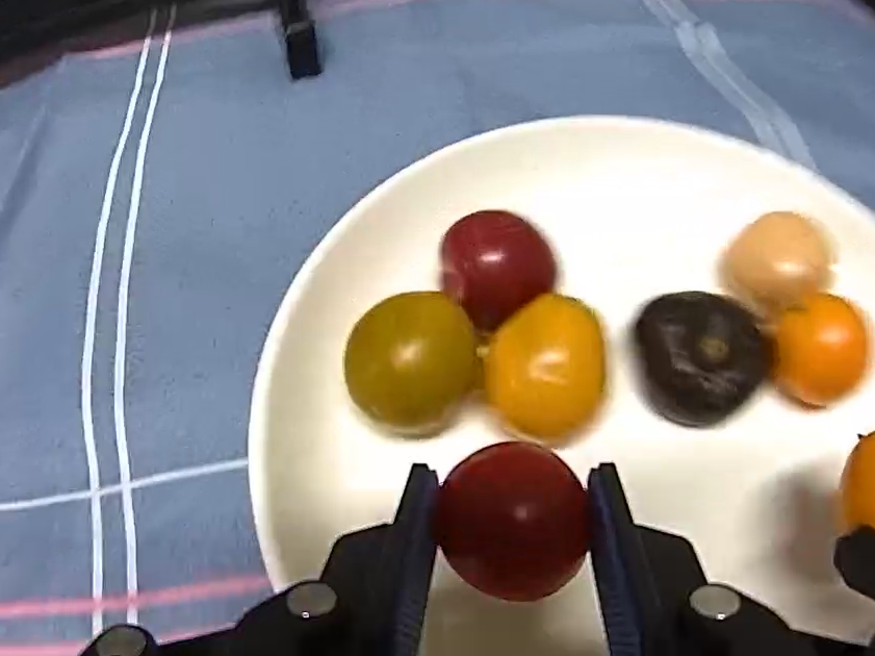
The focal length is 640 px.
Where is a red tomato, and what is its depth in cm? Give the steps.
Position in the image: (512, 528)
Endpoints: (454, 567), (574, 476)
Size in pixels = √((574 - 454)² + (567 - 476)²) = 151 px
True size ≈ 2.8 cm
Distance = focal length · true size / size in pixels = 640 · 2.8 / 151 = 11.9 cm
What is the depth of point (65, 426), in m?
0.178
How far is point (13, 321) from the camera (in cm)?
19.4
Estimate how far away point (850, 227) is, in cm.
23.5
